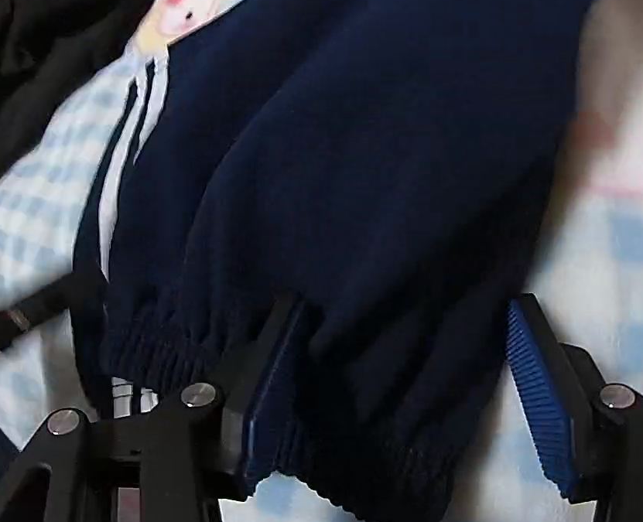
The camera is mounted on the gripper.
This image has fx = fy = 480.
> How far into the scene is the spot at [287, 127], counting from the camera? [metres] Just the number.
0.124
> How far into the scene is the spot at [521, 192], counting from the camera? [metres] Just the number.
0.114
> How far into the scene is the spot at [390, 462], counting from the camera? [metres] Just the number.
0.114
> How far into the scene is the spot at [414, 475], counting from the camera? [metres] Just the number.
0.111
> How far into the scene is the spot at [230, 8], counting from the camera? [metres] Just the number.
0.233
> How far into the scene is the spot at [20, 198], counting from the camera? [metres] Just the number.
0.284
